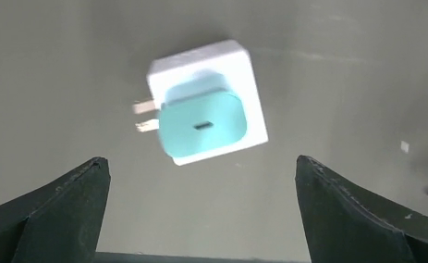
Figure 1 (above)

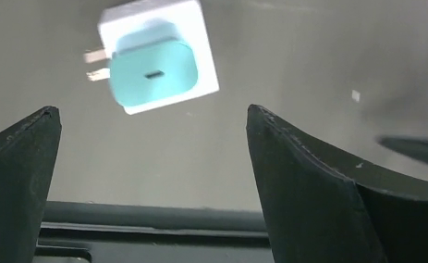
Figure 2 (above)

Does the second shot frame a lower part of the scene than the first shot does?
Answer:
yes
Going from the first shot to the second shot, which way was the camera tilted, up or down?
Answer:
down
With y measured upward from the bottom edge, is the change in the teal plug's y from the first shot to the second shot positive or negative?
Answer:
positive
